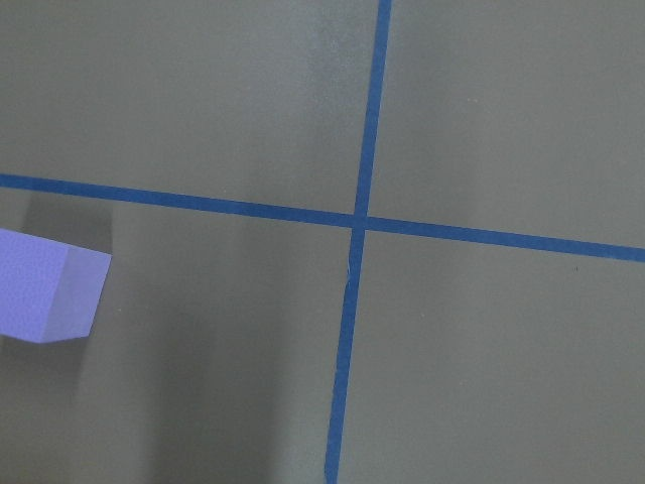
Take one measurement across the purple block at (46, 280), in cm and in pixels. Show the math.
Real size ~ 6.1 cm
Endpoints: (32, 341), (56, 241)
Size in pixels = sqrt((56 - 32)**2 + (341 - 241)**2) = 103 px
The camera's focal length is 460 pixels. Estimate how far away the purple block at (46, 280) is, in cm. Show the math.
Depth = focal length * real size / size in pixels = 460 * 6.1 / 103 = 27.2 cm
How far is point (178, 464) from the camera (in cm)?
32.9
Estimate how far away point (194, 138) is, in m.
0.351
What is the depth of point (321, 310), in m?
0.341
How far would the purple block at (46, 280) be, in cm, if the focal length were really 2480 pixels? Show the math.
Depth = focal length * real size / size in pixels = 2480 * 6.1 / 103 = 146.9 cm
